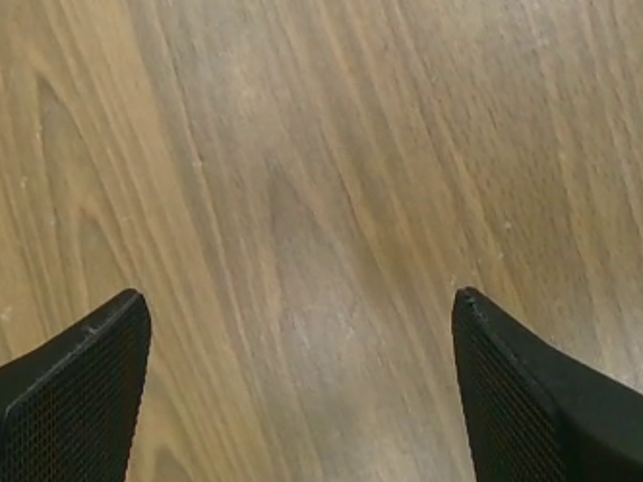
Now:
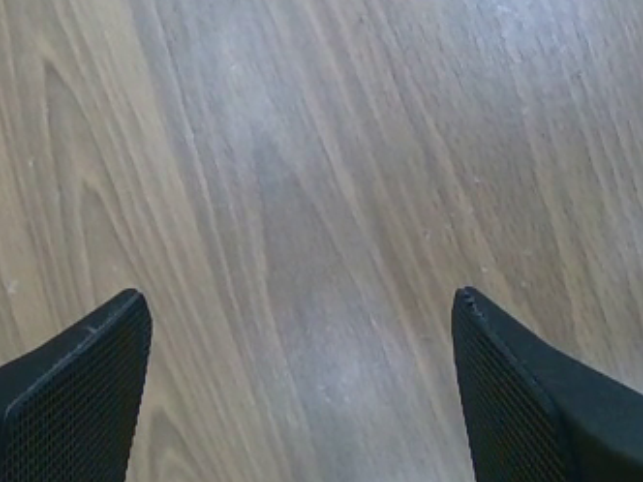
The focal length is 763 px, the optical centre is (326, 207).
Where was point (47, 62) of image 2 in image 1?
[39, 76]
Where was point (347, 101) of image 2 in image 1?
[369, 135]
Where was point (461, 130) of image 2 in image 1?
[493, 172]
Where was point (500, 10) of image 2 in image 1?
[540, 44]
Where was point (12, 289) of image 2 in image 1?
[5, 316]
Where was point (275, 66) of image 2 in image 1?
[291, 93]
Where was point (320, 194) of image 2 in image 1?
[338, 233]
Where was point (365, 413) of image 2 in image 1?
[381, 460]
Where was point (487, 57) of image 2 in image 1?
[523, 94]
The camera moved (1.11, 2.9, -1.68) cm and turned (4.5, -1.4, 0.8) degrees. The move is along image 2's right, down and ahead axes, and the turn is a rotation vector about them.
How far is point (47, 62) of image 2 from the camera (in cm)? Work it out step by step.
Match in image 1: (39, 76)
Lens distortion: small
With the camera's turn undone = (39, 76) rotated by (-4.5, 1.4, -0.8) degrees = (62, 142)
Shift in y = 142 - 62 = 80 px
Pixels from centre = 142 - 207 = -65 px
Depth = (focal length * move down - pixels from centre * move ahead) / shift = (763 * 2.9 - (-65) * (-1.68)) / 80 = (2212.7 - 109.2) / 80 = 2103.5 / 80 = 26.3 cm
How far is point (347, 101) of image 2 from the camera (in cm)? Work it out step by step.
Match in image 1: (369, 135)
Lens distortion: small
With the camera's turn undone = (369, 135) rotated by (-4.5, 1.4, -0.8) degrees = (387, 194)
Shift in y = 194 - 101 = 93 px
Pixels from centre = 194 - 207 = -13 px
Depth = (focal length * move down - pixels from centre * move ahead) / shift = (763 * 2.9 - (-13) * (-1.68)) / 93 = (2212.7 - 21.84) / 93 = 2190.86 / 93 = 23.6 cm
